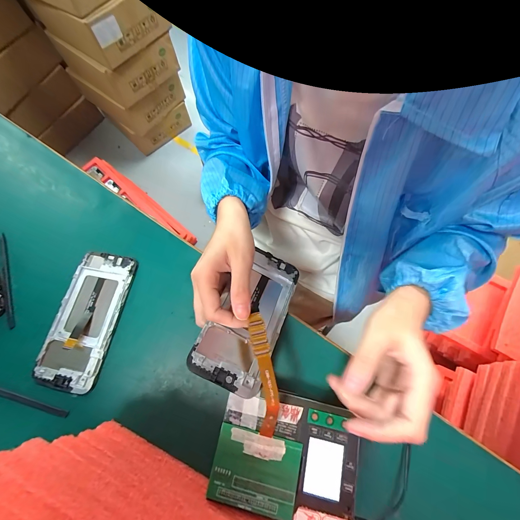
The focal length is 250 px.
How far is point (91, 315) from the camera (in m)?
0.292
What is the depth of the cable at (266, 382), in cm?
22.8
